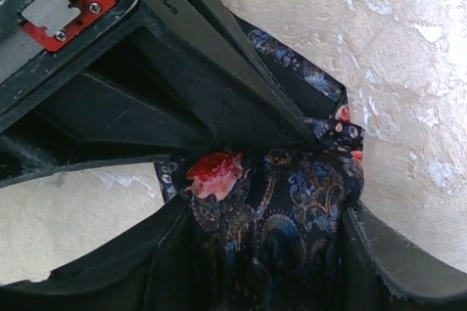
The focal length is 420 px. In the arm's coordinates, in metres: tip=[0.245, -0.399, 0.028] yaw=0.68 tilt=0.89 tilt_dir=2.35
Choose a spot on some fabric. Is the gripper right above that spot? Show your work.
Fabric: pixel (267, 199)
Spot straight below the gripper: (274, 187)
Offset right in the picture ≈ 0.002 m
Offset up in the picture ≈ -0.001 m
Picture right, in the arm's axes = (cos(yaw), sin(yaw)) = (cos(0.68), sin(0.68)) = (0.778, 0.629)
Picture up, in the arm's axes = (-sin(yaw), cos(yaw)) = (-0.629, 0.778)
Move = offset right × picture right + offset up × picture up = 0.002 × (0.778, 0.629) + (-0.001) × (-0.629, 0.778) = (0.002, 0.000) m
Goal = tip + move = (0.245, -0.399) + (0.002, 0.000) = (0.247, -0.399) m
Length of the move = √(0.002² + 0.000²) = 0.002 m
Lined up (within 0.02 m)? 0.002 < 0.02, so yes
